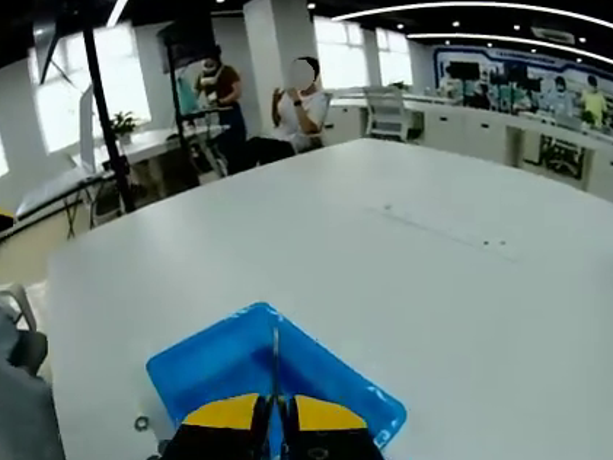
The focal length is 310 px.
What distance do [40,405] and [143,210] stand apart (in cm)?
57.1

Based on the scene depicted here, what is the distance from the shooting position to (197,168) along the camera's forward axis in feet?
7.755

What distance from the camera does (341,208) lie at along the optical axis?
58.5cm

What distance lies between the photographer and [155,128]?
146.89 inches

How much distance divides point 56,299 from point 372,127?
2.999 meters

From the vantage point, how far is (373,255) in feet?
1.402

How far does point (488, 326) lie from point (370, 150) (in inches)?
32.48

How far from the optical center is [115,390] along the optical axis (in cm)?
23.0

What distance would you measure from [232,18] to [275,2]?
1.128 m

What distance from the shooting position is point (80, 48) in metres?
2.644

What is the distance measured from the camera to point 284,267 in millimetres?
419

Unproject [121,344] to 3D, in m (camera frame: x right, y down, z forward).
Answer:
(-0.210, 0.131, 0.290)

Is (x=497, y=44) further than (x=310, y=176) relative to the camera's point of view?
Yes

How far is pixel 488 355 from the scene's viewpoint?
24.6cm

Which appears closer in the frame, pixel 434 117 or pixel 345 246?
pixel 345 246

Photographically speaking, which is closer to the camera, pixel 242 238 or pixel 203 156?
pixel 242 238

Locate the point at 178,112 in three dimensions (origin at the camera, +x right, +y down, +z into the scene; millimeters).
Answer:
(-783, -750, 1716)

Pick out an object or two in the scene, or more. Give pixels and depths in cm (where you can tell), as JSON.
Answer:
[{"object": "tweezers", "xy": [275, 377]}, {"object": "container", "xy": [226, 377], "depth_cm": 25.0}]
